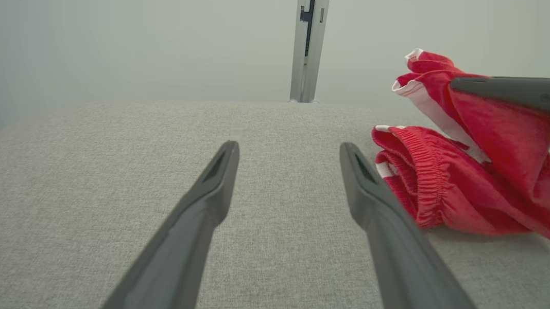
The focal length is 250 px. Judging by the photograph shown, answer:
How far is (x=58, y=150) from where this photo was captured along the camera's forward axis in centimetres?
31.0

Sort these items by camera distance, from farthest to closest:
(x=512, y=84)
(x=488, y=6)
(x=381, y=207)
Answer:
(x=488, y=6) > (x=512, y=84) > (x=381, y=207)

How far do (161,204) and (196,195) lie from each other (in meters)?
0.19

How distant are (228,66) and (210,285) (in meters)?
0.63

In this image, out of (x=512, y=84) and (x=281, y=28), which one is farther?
(x=281, y=28)

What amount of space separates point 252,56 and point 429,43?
1.696 feet

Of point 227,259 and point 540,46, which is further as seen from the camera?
point 540,46

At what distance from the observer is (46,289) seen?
18.3 cm

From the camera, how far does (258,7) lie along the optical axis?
619 millimetres

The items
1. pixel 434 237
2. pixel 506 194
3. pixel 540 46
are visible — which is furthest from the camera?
pixel 540 46

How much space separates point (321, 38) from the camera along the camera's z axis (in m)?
0.67

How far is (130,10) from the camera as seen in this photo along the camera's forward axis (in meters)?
0.61

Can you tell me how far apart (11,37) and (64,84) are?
165 mm

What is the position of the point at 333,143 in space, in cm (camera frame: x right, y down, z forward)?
(8.0, -1.5, 33.6)

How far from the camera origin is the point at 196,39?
26.02 inches

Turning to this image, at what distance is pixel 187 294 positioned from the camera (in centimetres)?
6.4

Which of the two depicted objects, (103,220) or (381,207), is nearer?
(381,207)

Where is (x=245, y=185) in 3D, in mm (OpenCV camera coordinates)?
(-30, 32, 268)

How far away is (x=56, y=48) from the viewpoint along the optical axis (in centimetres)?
65.1

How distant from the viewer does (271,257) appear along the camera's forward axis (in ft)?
0.69

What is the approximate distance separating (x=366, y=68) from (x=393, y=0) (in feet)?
0.62

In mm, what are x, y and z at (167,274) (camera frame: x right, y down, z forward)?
(-25, 28, 60)

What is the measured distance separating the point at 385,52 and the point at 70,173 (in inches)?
30.15
